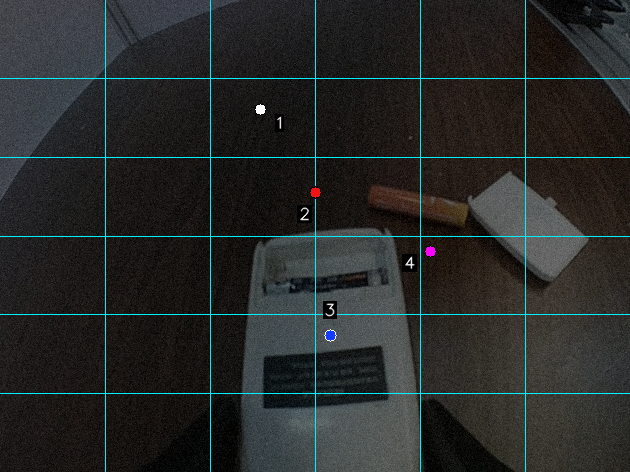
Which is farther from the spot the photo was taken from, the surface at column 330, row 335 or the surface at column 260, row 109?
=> the surface at column 260, row 109
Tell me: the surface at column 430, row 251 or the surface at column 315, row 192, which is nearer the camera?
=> the surface at column 430, row 251
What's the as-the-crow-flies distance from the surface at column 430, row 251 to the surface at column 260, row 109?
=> ~15.8 centimeters
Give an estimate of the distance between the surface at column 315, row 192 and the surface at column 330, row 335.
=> ~8.8 centimeters
